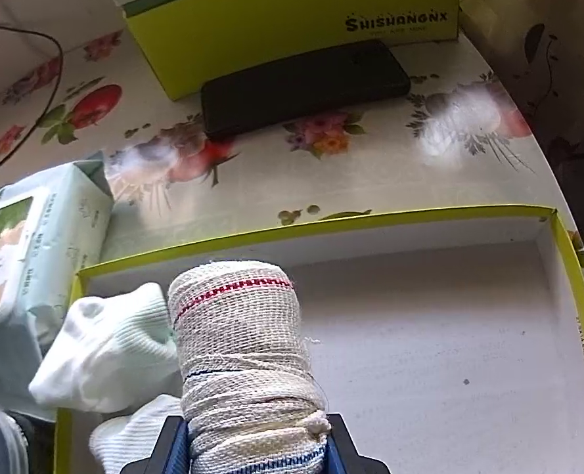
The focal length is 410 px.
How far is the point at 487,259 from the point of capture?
21.0 cm

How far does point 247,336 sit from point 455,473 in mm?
133

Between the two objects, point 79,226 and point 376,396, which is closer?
point 376,396

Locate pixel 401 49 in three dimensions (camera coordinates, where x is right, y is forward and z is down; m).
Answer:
(0.100, 0.329, -0.172)

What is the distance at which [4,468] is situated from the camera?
0.465ft

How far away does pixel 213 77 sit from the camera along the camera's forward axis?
33.7 cm

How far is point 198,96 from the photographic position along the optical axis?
0.343 m

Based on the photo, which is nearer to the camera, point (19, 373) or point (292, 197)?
point (19, 373)

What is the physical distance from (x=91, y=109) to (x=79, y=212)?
0.200 metres

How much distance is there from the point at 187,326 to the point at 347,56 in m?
0.283

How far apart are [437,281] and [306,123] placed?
153 mm

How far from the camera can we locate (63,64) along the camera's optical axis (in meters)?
0.459

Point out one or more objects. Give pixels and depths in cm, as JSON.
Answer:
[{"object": "rolled cloth bandage", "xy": [245, 362], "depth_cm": 10.6}, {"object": "shallow yellow-rimmed box lid", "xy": [580, 297], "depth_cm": 16.6}]

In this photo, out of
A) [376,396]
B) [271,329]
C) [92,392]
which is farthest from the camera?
[376,396]

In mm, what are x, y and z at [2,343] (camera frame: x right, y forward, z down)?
(-170, 187, 55)

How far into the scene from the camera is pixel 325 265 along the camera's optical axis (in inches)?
8.90

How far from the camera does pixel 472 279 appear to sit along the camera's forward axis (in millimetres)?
206

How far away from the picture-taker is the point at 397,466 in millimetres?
165
